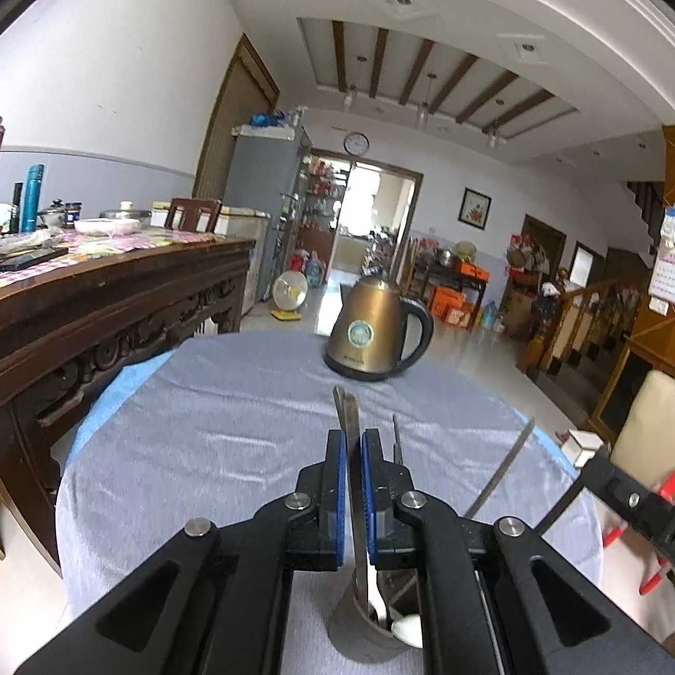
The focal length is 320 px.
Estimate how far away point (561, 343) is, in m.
2.83
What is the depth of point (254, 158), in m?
2.51
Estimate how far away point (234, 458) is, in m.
0.37
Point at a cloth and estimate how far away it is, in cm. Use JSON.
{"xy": [214, 436], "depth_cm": 39.8}
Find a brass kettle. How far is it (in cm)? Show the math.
Location: (364, 348)
Edges: (362, 379), (400, 290)
Size in pixels = √((400 − 362)² + (379 − 290)²) = 97 px
Actual size ≈ 20.0 cm
Depth = focal length × actual size ÷ size in pixels = 320 × 20.0 ÷ 97 = 66.0 cm
